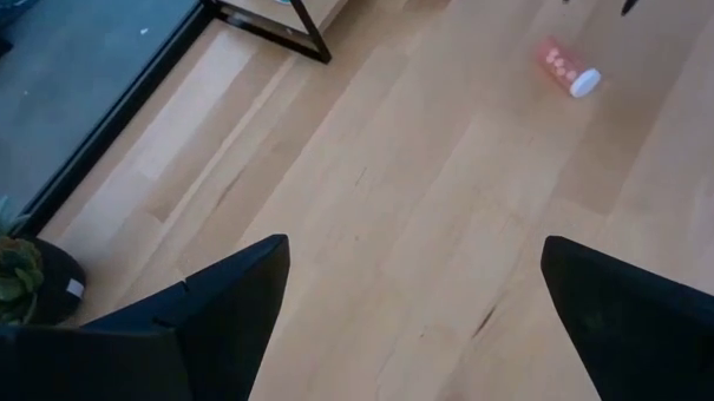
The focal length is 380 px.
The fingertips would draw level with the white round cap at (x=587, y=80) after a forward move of 0.273 m.
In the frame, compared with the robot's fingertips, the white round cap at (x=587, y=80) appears higher.
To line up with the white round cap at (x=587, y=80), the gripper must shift right.
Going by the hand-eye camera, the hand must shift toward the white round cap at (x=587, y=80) up.
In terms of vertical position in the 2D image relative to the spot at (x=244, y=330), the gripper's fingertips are further up.
